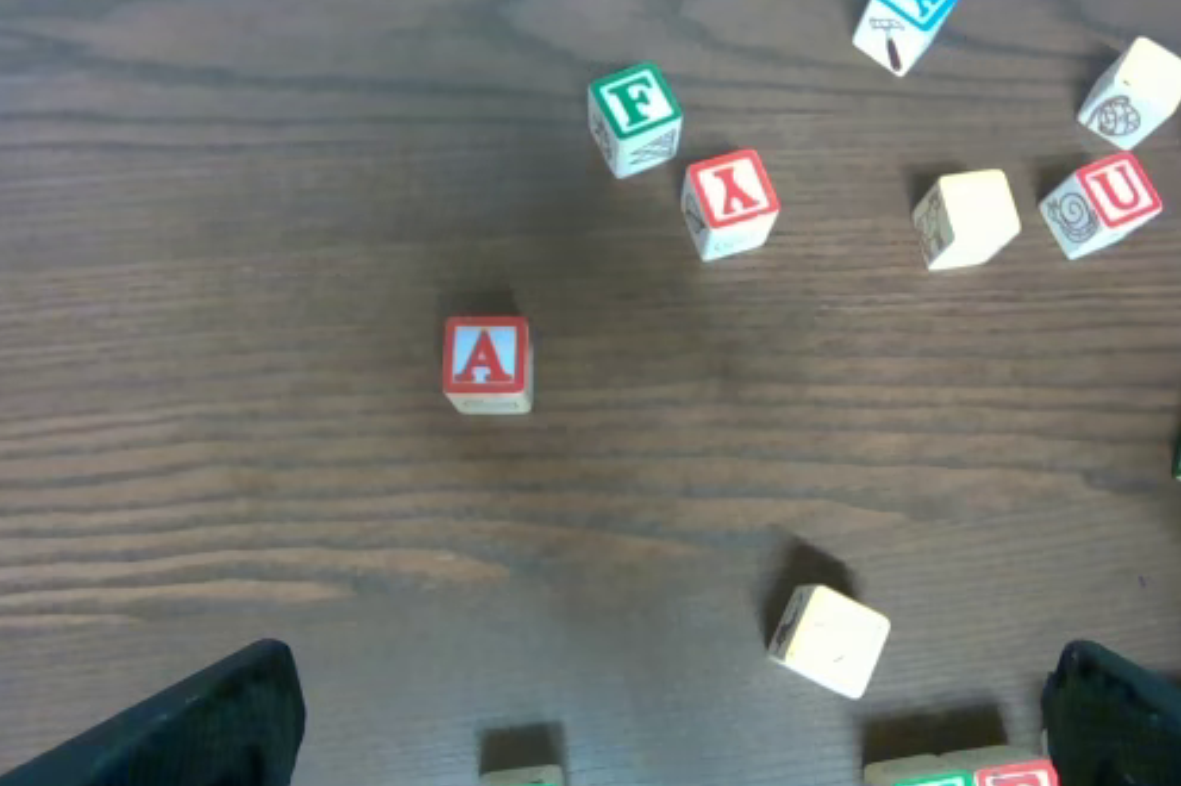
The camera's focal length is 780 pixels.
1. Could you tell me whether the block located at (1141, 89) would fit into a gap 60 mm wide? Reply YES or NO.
YES
